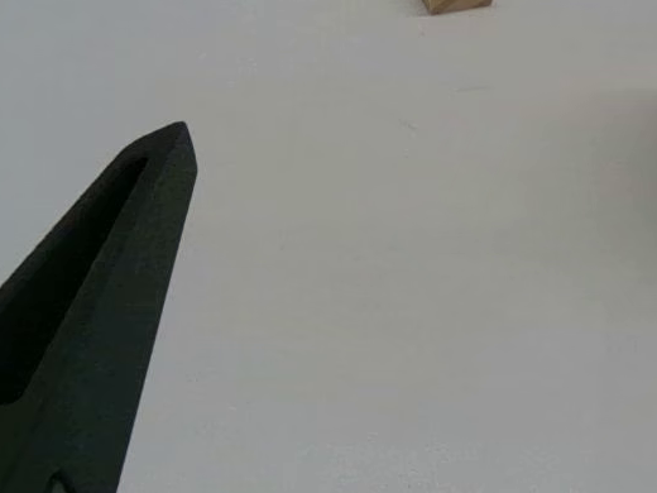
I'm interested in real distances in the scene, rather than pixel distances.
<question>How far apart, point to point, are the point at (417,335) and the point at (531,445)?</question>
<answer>Approximately 47 mm.</answer>
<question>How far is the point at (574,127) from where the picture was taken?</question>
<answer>I'd say 298 mm.</answer>
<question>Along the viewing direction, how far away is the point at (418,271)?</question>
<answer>Roughly 257 mm.</answer>
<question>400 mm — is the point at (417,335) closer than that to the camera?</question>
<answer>Yes.</answer>
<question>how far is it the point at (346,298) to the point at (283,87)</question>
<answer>It's about 117 mm.</answer>
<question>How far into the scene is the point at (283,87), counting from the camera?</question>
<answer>It's about 334 mm away.</answer>
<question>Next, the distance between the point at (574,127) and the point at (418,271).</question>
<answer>92 mm</answer>
